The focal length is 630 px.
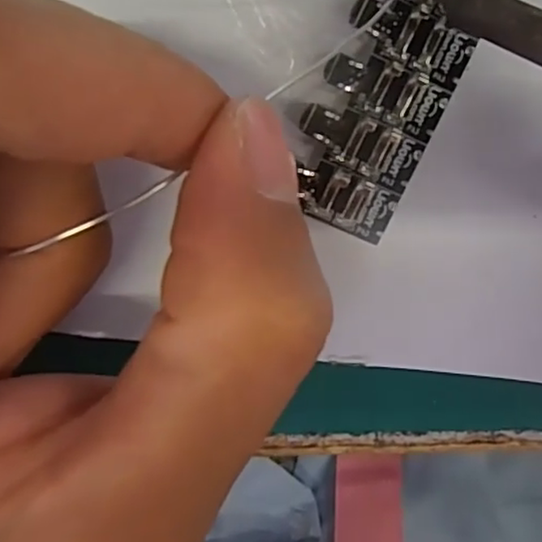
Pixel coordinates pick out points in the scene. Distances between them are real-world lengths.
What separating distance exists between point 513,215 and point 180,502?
0.077 meters

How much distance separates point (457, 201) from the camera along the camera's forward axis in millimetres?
121

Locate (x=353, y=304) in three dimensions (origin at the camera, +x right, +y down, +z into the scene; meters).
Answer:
(0.017, 0.006, 0.129)

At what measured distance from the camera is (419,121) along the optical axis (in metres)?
0.115

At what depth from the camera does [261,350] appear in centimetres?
8.1

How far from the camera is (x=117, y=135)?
0.073m

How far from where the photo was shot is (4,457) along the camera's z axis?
8.5 cm

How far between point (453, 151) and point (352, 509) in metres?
0.229

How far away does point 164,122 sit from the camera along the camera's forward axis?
7.7 centimetres

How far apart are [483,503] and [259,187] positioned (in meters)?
0.279

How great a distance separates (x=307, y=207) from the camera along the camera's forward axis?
4.78 inches

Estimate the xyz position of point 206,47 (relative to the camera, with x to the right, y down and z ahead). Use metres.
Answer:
(-0.012, -0.042, 0.116)

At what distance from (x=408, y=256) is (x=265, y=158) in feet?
0.167

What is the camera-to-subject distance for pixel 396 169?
11.9cm

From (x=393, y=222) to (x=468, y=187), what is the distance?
1.6 cm

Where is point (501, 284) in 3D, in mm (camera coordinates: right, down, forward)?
(47, 3, 124)

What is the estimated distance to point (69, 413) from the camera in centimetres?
9.2
